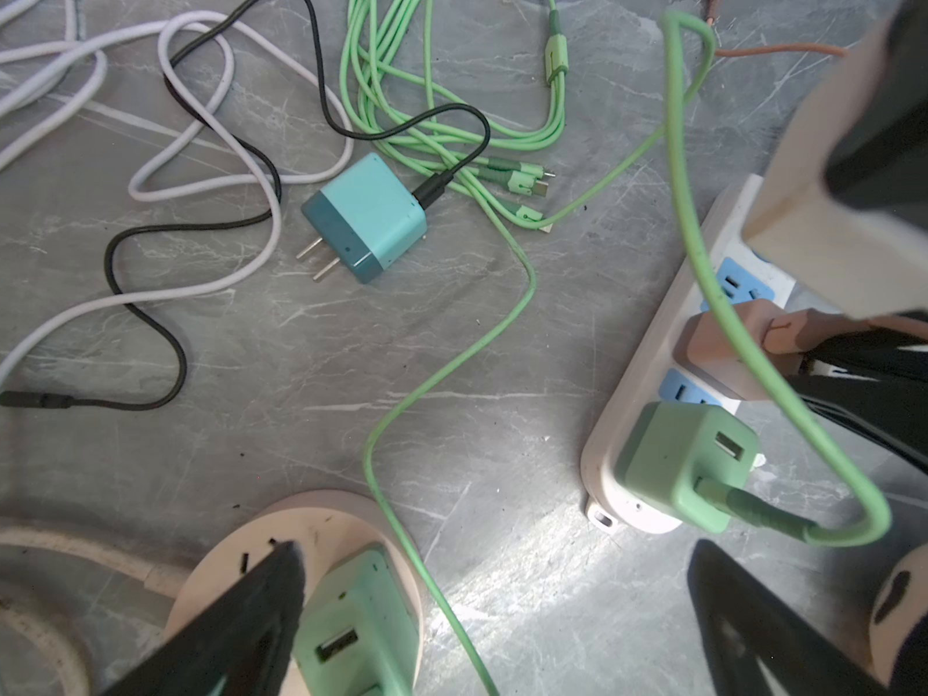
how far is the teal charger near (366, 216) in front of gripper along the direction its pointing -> Approximately 12.8 cm.
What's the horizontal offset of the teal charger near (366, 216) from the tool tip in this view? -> It comes to 5.9 cm left.
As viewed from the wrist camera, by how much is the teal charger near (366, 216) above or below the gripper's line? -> Shift 5.4 cm up to line up.
